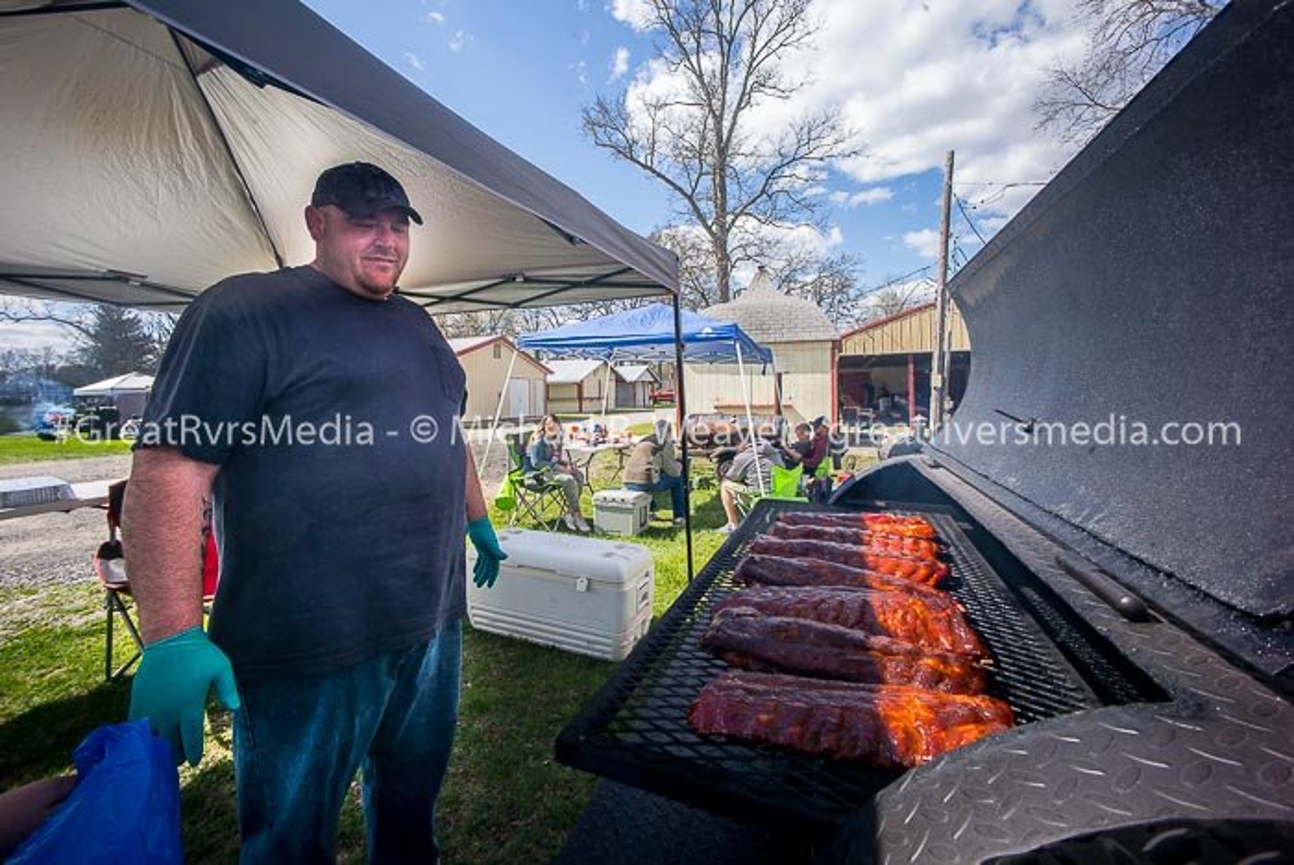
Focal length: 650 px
I want to know how far the man's black t-shirt is from the camera. Tell me briefly.
Close to 47.0 in.
Looking at this photo, what's the depth of the cooler lid at (575, 555)? Answer in a sentence.
The camera is 100.7 in from the cooler lid at (575, 555).
What's the depth to the teal glove on hand at (182, 688)? Answer in a sentence.
It's 42.1 in away.
How far is the white cooler at (568, 592) from where the picture was taken? Tell me briefly.
Roughly 102.4 in from the viewpoint.
Which is the more distant of point (357, 233) and point (150, 433)? Answer in a sentence.
It would be point (357, 233).
Next: depth of point (292, 710) minus depth of point (1257, 13). Tell me briefly.
Around 10.4 in deeper.
The black baseball cap: less than 29 in from camera?
no
